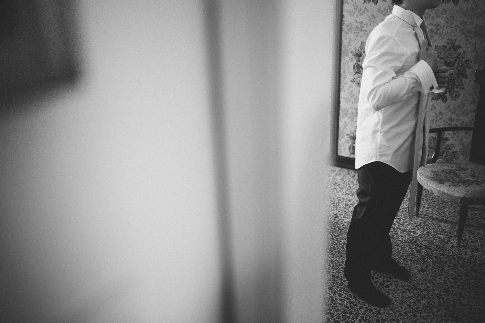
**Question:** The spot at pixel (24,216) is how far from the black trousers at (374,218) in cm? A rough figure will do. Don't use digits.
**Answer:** One hundred eighty-nine centimetres

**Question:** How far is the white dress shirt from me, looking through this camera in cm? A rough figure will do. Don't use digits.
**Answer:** Two hundred two centimetres

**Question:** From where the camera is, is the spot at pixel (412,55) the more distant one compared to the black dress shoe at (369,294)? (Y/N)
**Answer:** N

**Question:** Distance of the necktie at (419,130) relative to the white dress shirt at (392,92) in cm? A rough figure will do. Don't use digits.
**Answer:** Thirty-five centimetres

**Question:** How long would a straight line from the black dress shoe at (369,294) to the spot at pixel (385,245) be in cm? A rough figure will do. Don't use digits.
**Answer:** Thirty-five centimetres

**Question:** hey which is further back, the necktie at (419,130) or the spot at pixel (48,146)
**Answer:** The necktie at (419,130)

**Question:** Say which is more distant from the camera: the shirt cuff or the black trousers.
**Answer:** The black trousers

